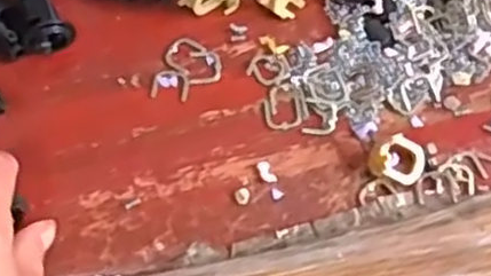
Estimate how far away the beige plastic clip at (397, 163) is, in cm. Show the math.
Edges: (368, 160), (426, 160)
Real size ~ 2.9 cm
Size in the image = 426 - 368 = 58 px
Focal length ~ 770 px
Depth = focal length * real size / size in the image = 770 * 2.9 / 58 = 38.5 cm
